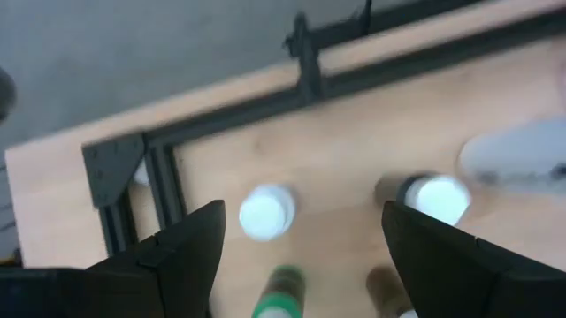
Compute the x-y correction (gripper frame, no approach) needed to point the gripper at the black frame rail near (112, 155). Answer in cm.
Move the gripper 16.6 centimetres to the left and 2.7 centimetres down.

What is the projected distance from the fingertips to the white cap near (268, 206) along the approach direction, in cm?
4.0 centimetres or so.

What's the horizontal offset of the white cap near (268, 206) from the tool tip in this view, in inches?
Estimate: 0.8 inches to the left.

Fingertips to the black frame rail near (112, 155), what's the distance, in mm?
222 millimetres away.

